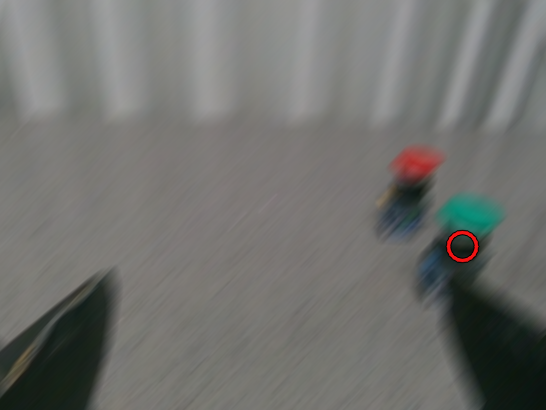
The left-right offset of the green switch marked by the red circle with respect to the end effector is fifteen centimetres right.
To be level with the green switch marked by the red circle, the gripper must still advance fifteen centimetres.
